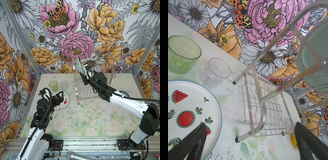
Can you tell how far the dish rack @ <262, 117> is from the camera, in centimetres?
24.9 cm
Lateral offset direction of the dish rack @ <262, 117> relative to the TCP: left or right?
Right
